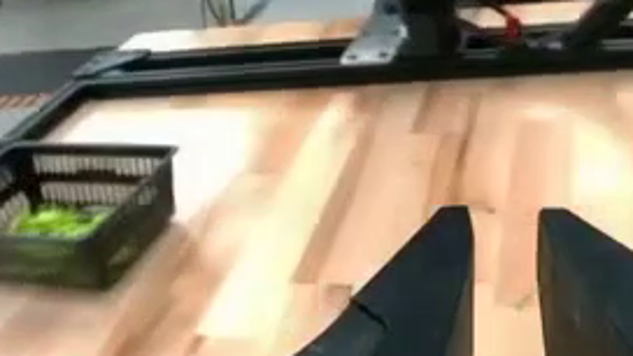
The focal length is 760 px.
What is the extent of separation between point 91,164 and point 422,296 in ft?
1.810

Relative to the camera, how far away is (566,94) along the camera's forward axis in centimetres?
61.3

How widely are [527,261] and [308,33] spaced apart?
18.66 inches

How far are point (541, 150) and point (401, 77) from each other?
187 mm

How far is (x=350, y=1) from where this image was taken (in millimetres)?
3311

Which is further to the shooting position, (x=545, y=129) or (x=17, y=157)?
(x=17, y=157)

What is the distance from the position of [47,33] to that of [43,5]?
50.2 cm

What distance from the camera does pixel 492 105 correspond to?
24.60 inches

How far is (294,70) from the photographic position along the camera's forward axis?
73.0cm

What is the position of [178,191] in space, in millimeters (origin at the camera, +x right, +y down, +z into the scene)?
(-105, 9, 617)

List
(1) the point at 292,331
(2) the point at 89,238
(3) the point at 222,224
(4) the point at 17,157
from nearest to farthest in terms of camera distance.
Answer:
1. (1) the point at 292,331
2. (2) the point at 89,238
3. (3) the point at 222,224
4. (4) the point at 17,157

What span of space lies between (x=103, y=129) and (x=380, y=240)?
1.150 ft

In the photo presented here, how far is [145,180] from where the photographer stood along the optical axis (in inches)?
21.24

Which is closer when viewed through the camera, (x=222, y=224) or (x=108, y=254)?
(x=108, y=254)

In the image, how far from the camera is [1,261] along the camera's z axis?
0.538 m

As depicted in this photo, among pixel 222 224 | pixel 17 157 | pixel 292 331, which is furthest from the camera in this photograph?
pixel 17 157

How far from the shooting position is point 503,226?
0.485 m

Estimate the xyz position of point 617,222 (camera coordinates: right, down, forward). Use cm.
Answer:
(19.2, 2.9, 46.2)

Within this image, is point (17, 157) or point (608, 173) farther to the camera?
point (17, 157)

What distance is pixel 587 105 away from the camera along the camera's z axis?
1.938 ft

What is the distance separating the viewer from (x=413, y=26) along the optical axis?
68.7 centimetres

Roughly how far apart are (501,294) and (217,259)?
0.196m

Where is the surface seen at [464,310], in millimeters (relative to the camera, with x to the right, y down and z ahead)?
(16, 14, 79)
